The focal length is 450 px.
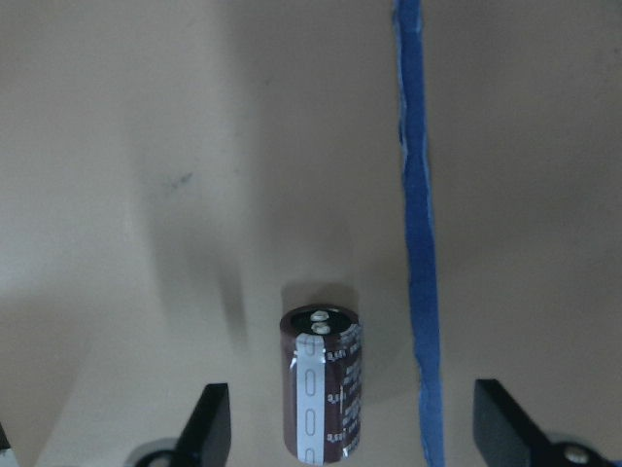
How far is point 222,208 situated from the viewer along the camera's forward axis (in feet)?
0.553

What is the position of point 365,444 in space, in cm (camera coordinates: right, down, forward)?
(2.2, 9.2, 19.6)

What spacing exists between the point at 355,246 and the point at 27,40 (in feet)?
0.445

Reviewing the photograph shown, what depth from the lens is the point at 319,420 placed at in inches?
6.25

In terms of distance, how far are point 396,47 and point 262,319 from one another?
0.113 meters

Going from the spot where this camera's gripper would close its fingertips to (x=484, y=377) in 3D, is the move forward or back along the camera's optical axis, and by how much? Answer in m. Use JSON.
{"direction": "forward", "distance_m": 0.026}

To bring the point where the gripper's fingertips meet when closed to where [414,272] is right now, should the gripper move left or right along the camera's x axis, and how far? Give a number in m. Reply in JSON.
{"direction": "right", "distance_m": 0.027}

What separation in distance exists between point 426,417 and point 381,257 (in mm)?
76

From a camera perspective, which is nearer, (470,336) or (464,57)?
(464,57)

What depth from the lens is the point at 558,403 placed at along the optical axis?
189 millimetres

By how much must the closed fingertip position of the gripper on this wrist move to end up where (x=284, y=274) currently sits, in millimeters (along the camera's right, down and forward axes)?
(-24, -42, 15)

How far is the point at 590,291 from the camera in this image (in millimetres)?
175

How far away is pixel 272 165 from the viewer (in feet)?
0.537

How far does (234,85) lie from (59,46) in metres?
0.061

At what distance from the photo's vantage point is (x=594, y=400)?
7.43 inches

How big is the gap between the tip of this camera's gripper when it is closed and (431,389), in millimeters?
46

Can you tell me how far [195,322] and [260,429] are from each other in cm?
5.7

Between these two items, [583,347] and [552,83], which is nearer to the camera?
[552,83]

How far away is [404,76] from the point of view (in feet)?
0.507

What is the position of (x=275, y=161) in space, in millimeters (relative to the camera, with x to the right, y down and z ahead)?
(-14, -26, 163)

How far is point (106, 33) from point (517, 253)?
16.7 cm

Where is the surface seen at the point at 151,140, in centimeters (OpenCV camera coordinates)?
(-5.9, -3.3, 16.2)

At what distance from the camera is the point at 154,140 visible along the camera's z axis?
162mm

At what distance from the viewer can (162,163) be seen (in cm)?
16.4

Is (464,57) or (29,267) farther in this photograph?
(29,267)
